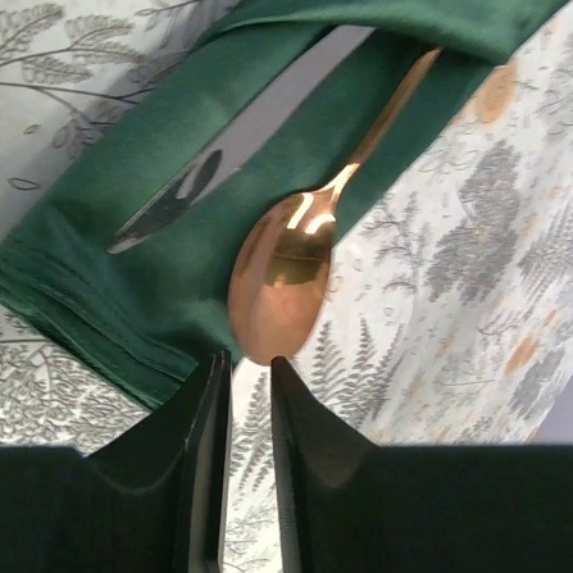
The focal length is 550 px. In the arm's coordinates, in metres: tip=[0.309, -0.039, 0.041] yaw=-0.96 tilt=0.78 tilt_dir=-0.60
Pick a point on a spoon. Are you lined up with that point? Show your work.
Spoon: at (285, 257)
Where the gripper would land if it went straight down: (200, 325)
Error right in the picture ≈ 0.030 m
Error up in the picture ≈ 0.013 m
Picture right, in the arm's axes = (cos(yaw), sin(yaw)) = (cos(-0.96), sin(-0.96)) = (0.574, -0.819)
Picture up, in the arm's axes = (-sin(yaw), cos(yaw)) = (0.819, 0.574)
Move = error right × picture right + error up × picture up = 0.030 × (0.574, -0.819) + 0.013 × (0.819, 0.574) = (0.028, -0.017) m
New position = tip + move = (0.309, -0.039) + (0.028, -0.017) = (0.337, -0.056) m
Length of the move = √(0.028² + (-0.017)²) = 0.033 m
Lined up (within 0.02 m)? 0.033 ≥ 0.02, so no
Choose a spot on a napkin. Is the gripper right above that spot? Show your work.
Napkin: at (130, 308)
Where the gripper would land if it went straight down: (200, 325)
Error right in the picture ≈ -0.019 m
Error up in the picture ≈ 0.015 m
Picture right, in the arm's axes = (cos(yaw), sin(yaw)) = (cos(-0.96), sin(-0.96)) = (0.574, -0.819)
Picture up, in the arm's axes = (-sin(yaw), cos(yaw)) = (0.819, 0.574)
Move = error right × picture right + error up × picture up = -0.019 × (0.574, -0.819) + 0.015 × (0.819, 0.574) = (0.001, 0.024) m
New position = tip + move = (0.309, -0.039) + (0.001, 0.024) = (0.310, -0.015) m
Length of the move = √(0.001² + 0.024²) = 0.024 m
Lined up (within 0.02 m)? 0.024 ≥ 0.02, so no
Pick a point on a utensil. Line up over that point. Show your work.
Utensil: at (262, 118)
Where the gripper would land if it went straight down: (200, 325)
Error right in the picture ≈ 0.026 m
Error up in the picture ≈ 0.054 m
Picture right, in the arm's axes = (cos(yaw), sin(yaw)) = (cos(-0.96), sin(-0.96)) = (0.574, -0.819)
Picture up, in the arm's axes = (-sin(yaw), cos(yaw)) = (0.819, 0.574)
Move = error right × picture right + error up × picture up = 0.026 × (0.574, -0.819) + 0.054 × (0.819, 0.574) = (0.059, 0.010) m
New position = tip + move = (0.309, -0.039) + (0.059, 0.010) = (0.368, -0.029) m
Length of the move = √(0.059² + 0.010²) = 0.060 m
Lined up before moving (within 0.02 m)? 0.060 ≥ 0.02, so no
